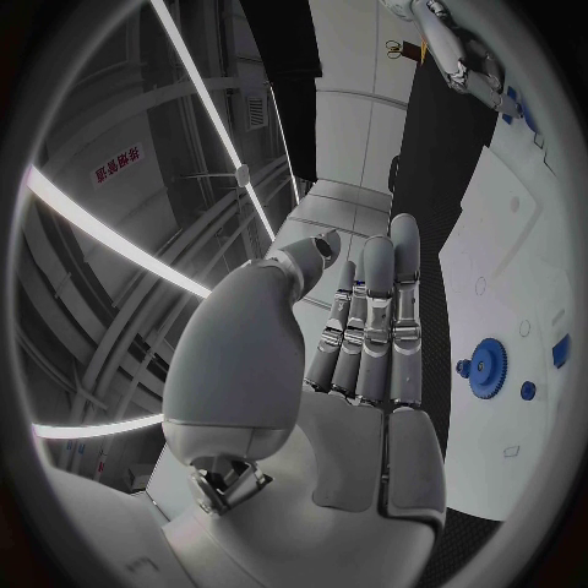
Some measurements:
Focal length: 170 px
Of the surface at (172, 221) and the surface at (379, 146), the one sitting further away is the surface at (172, 221).
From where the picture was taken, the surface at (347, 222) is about 5.8 ft away.
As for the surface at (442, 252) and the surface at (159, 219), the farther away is the surface at (159, 219).
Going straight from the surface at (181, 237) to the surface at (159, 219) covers 1.5 ft.
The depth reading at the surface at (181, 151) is 5.6 ft.
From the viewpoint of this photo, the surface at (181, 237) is 5.2 ft away.
